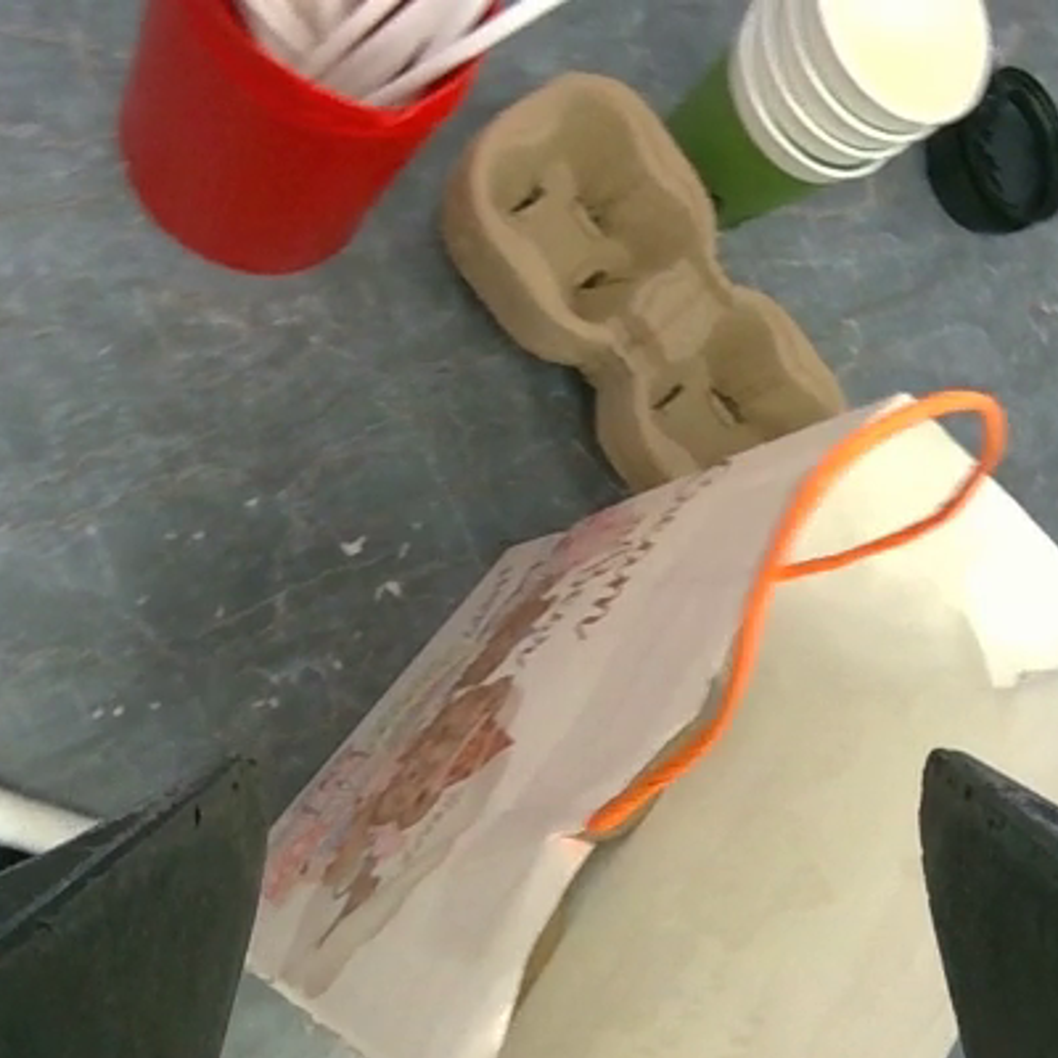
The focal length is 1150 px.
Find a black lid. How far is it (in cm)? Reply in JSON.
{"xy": [993, 152], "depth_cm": 67.1}
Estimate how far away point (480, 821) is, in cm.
28.6
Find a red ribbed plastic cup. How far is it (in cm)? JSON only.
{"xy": [260, 157], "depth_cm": 39.5}
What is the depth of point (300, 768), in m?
0.481
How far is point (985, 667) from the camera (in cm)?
35.8
